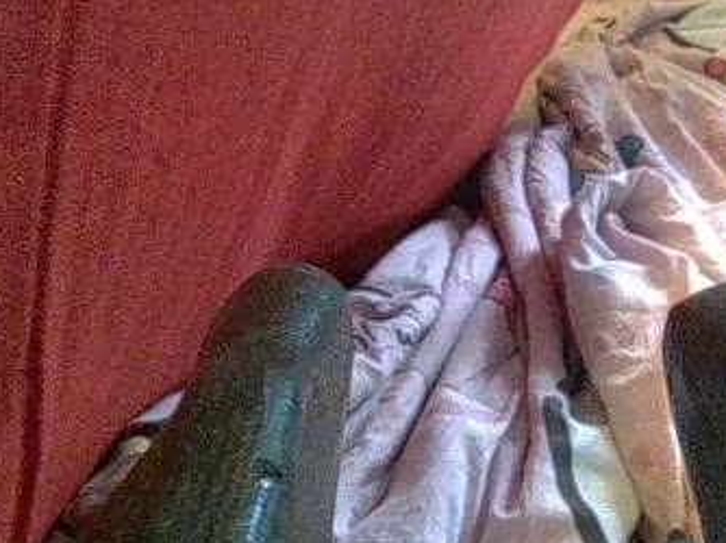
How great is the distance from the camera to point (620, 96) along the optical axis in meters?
0.806

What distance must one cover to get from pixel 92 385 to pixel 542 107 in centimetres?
63.1

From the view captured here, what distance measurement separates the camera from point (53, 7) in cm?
14.5

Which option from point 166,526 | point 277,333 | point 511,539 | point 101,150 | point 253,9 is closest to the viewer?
point 166,526

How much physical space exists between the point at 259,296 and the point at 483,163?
0.606 metres

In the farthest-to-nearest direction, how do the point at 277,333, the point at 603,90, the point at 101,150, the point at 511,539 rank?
the point at 603,90 > the point at 511,539 > the point at 101,150 > the point at 277,333

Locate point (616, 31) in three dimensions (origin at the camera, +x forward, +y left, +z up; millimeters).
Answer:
(948, -279, 266)

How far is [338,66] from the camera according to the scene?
286 millimetres

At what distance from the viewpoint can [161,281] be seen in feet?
0.825

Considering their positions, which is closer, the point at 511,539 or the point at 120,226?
the point at 120,226

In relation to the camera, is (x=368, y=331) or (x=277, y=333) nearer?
(x=277, y=333)

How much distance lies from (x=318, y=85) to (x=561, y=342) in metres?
0.238

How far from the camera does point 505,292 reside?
20.14 inches

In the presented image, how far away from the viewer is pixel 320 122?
0.308 meters

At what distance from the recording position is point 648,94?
815 millimetres

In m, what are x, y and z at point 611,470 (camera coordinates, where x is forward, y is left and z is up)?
(0.392, -0.114, -0.092)

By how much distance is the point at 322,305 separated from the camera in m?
0.099

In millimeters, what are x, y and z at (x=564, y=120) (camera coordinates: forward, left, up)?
(763, -177, 133)

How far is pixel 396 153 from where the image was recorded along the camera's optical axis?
0.447m

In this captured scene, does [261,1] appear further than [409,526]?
No

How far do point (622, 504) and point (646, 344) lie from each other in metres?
0.081

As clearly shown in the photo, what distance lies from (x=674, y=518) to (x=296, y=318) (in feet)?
1.062

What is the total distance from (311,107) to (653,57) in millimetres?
727
